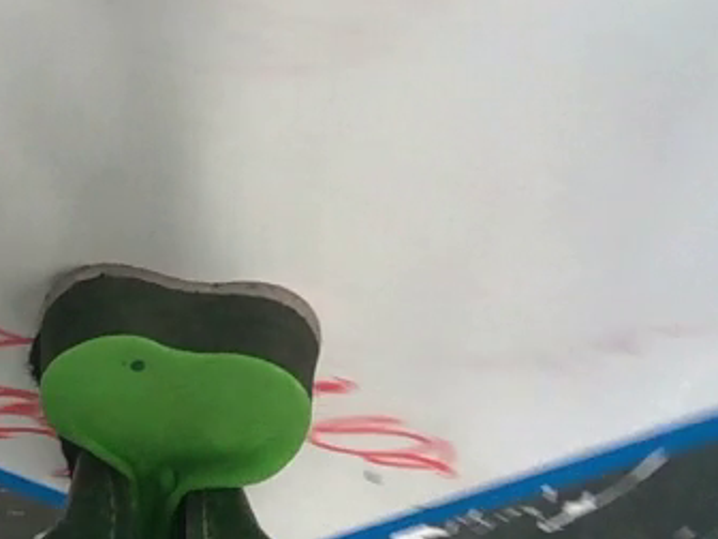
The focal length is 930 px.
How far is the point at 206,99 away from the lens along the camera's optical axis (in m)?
0.106

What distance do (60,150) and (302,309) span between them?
3.8cm

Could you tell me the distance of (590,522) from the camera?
23.6cm

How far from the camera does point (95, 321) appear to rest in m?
0.109

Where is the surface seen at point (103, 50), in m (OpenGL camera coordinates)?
(-0.028, 0.024, -0.101)

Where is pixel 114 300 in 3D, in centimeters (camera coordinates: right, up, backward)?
(-3.0, -0.4, -11.1)

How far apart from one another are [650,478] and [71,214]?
0.560 ft

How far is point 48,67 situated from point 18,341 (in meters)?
0.051

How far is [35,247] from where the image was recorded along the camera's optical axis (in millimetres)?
120

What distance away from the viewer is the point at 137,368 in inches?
4.35

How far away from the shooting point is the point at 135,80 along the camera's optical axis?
103 millimetres

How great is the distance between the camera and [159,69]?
10.3 cm

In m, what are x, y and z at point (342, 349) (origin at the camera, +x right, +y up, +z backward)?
(-0.003, -0.012, -0.139)

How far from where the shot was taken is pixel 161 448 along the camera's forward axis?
116 mm

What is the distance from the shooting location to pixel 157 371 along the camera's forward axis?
11.1 centimetres

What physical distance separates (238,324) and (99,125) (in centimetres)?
2.9
